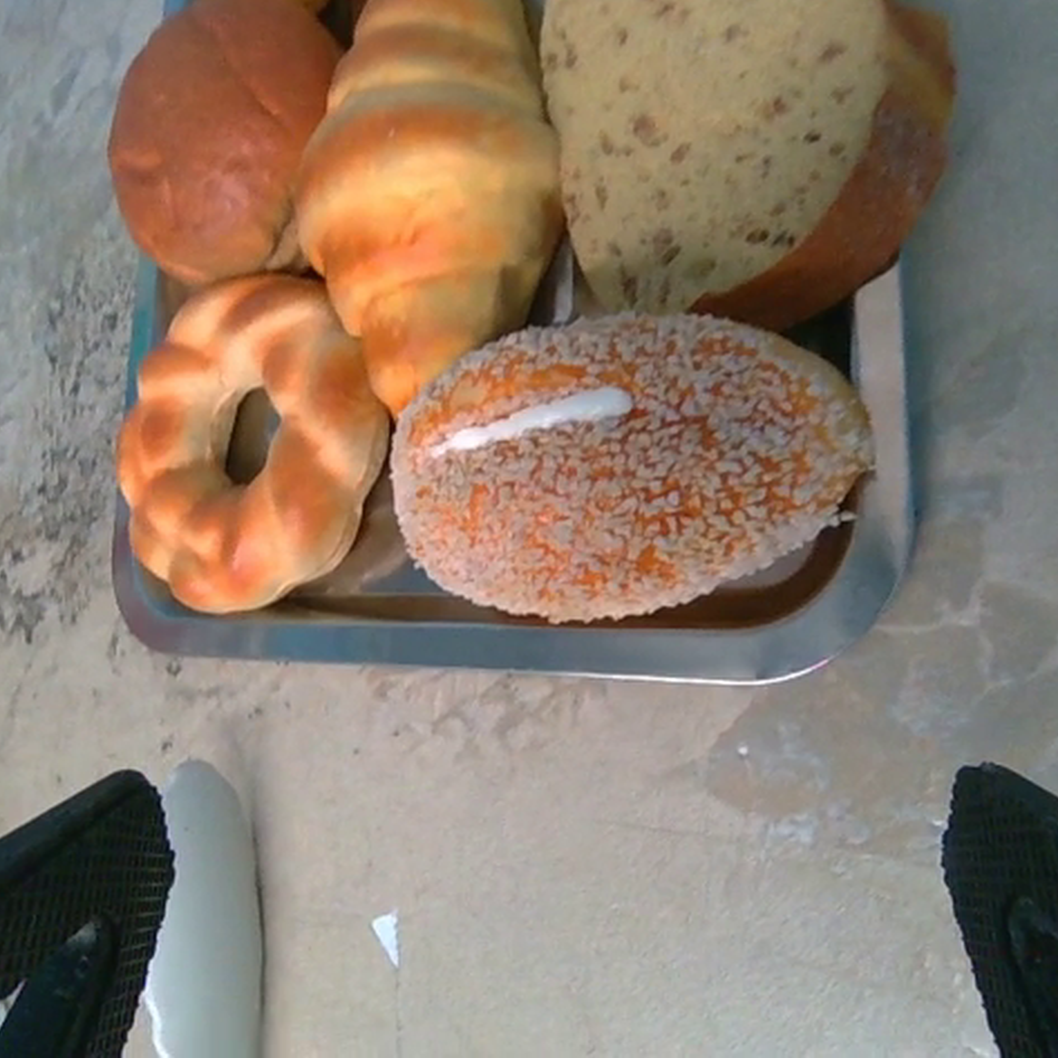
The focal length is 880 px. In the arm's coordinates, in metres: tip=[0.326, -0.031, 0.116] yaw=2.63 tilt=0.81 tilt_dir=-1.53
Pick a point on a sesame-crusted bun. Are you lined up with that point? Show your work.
Sesame-crusted bun: pixel (631, 466)
Going straight down, the gripper lands at: (804, 744)
Error right in the picture: about -0.016 m
Error up in the picture: about 0.053 m
Picture right, in the arm's axes = (cos(yaw), sin(yaw)) = (cos(2.63), sin(2.63)) = (-0.872, 0.490)
Picture up, in the arm's axes = (-sin(yaw), cos(yaw)) = (-0.490, -0.872)
Move = error right * picture right + error up * picture up = -0.016 * (-0.872, 0.490) + 0.053 * (-0.490, -0.872) = (-0.012, -0.054) m
New position = tip + move = (0.326, -0.031) + (-0.012, -0.054) = (0.314, -0.085) m
Distance to move = sqrt((-0.012)^2 + (-0.054)^2) = 0.055 m
Lined up (within 0.02 m)? 0.055 >= 0.02, so no
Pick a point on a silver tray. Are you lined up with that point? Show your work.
Silver tray: pixel (497, 638)
Going straight down, the gripper lands at: (804, 744)
Error right in the picture: about -0.072 m
Error up in the picture: about 0.025 m
Picture right, in the arm's axes = (cos(yaw), sin(yaw)) = (cos(2.63), sin(2.63)) = (-0.872, 0.490)
Picture up, in the arm's axes = (-sin(yaw), cos(yaw)) = (-0.490, -0.872)
Move = error right * picture right + error up * picture up = -0.072 * (-0.872, 0.490) + 0.025 * (-0.490, -0.872) = (0.051, -0.057) m
New position = tip + move = (0.326, -0.031) + (0.051, -0.057) = (0.377, -0.088) m
Distance to move = sqrt(0.051^2 + (-0.057)^2) = 0.076 m
Lined up (within 0.02 m)? 0.076 >= 0.02, so no
